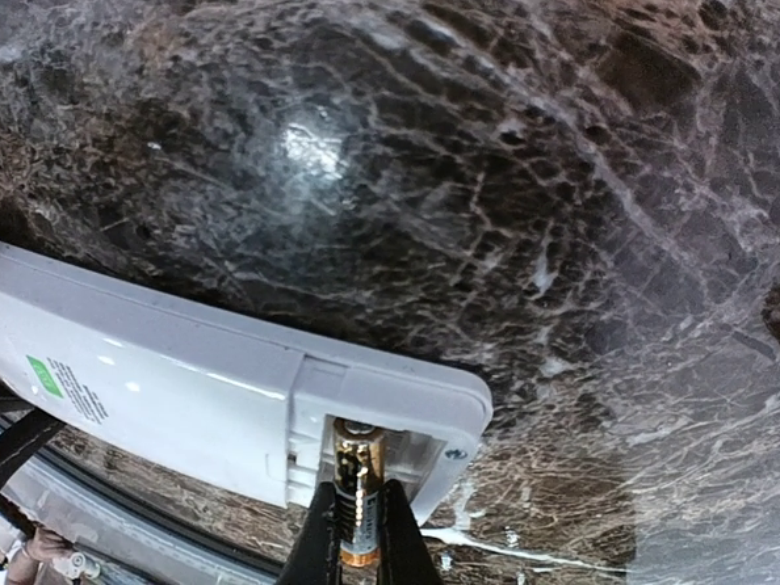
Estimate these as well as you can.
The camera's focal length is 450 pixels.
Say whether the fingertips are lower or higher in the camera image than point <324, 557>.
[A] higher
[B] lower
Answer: A
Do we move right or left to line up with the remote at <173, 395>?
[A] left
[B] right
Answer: A
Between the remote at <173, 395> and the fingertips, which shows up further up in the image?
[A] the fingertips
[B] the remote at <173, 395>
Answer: B
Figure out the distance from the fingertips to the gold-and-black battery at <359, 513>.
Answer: 1.1 centimetres
